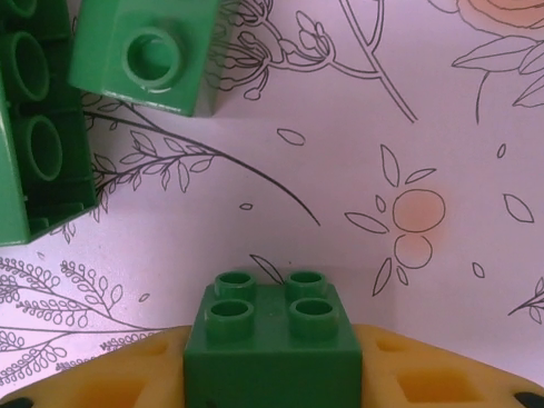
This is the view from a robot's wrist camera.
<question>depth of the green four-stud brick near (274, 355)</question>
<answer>76 millimetres</answer>
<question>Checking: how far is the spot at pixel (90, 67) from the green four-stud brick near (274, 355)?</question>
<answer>58 millimetres</answer>
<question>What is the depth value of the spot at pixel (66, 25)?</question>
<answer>92 millimetres</answer>
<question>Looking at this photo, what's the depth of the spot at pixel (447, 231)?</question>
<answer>106 millimetres</answer>
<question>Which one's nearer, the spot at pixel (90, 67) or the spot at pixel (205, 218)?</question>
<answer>the spot at pixel (90, 67)</answer>
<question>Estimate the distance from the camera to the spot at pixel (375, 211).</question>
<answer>105 millimetres</answer>
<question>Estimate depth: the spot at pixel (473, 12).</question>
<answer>97 millimetres</answer>
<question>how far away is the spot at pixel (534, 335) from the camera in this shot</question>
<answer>112 millimetres</answer>
